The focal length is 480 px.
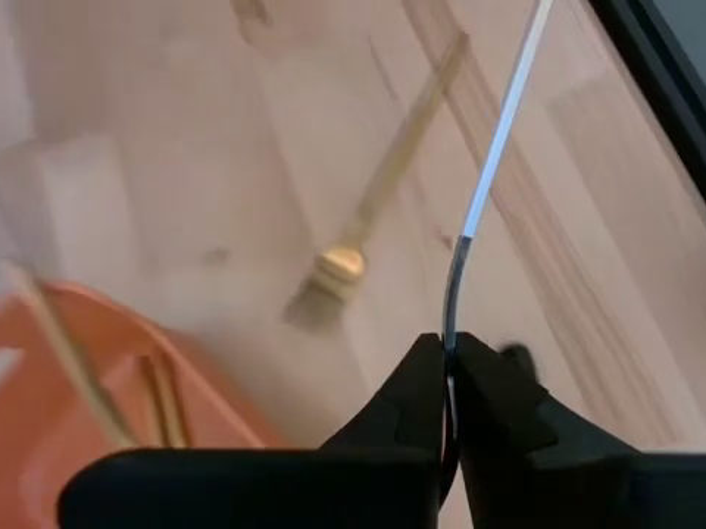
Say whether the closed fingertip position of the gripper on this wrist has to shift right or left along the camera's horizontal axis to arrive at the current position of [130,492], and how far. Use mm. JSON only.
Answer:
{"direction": "left", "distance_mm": 37}

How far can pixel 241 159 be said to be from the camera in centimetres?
27.4

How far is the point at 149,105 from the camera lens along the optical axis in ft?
0.970

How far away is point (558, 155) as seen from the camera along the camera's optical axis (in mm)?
237

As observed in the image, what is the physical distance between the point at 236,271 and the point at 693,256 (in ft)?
0.755

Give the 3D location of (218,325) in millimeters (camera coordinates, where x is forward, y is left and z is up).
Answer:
(256, 69, -32)

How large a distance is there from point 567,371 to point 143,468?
0.706 ft

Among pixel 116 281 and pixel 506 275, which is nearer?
pixel 506 275

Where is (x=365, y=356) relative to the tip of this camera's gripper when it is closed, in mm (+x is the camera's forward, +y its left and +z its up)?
(128, 14, -25)

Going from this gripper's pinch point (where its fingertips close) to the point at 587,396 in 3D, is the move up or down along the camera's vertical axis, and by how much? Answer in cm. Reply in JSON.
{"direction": "down", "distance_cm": 4.1}

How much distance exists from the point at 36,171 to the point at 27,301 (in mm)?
142

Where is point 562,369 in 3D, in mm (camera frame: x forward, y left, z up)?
(215, -99, -49)

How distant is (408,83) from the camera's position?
26.4cm

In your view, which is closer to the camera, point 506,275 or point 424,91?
point 506,275

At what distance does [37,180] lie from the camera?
11.85 inches

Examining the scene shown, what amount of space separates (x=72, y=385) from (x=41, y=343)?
0.140 ft

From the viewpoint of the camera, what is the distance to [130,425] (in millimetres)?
252

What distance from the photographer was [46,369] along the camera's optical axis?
0.750 feet

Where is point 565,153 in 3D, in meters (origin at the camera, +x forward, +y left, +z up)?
(0.237, -0.110, 0.057)

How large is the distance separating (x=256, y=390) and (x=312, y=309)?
4.9 centimetres

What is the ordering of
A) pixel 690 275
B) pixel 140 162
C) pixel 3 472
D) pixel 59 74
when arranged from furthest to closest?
pixel 59 74, pixel 140 162, pixel 3 472, pixel 690 275

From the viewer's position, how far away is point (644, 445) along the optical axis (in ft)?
0.658

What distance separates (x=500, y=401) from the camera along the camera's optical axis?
0.070 m

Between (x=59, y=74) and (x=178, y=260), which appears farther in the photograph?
(x=59, y=74)

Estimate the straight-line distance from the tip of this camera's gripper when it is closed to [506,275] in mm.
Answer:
135

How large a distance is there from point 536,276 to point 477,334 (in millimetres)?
41

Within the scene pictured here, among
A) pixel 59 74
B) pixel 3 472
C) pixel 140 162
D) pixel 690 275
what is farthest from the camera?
pixel 59 74
